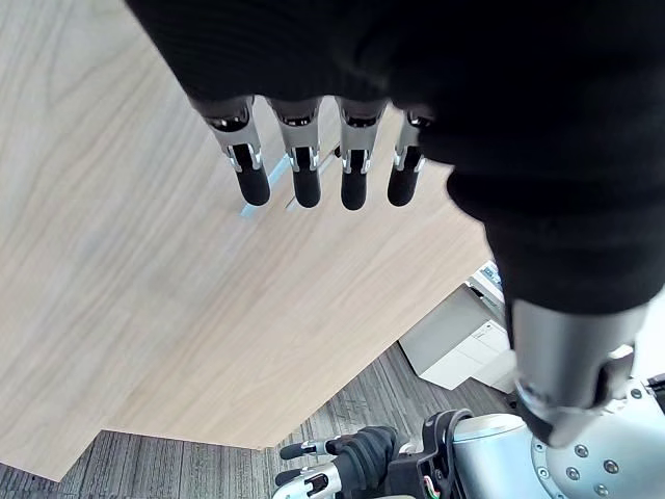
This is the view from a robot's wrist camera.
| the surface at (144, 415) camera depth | 23.8 in |
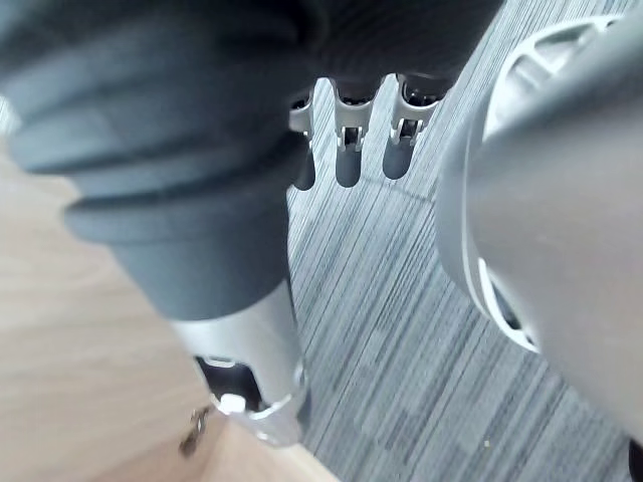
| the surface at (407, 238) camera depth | 23.8 in |
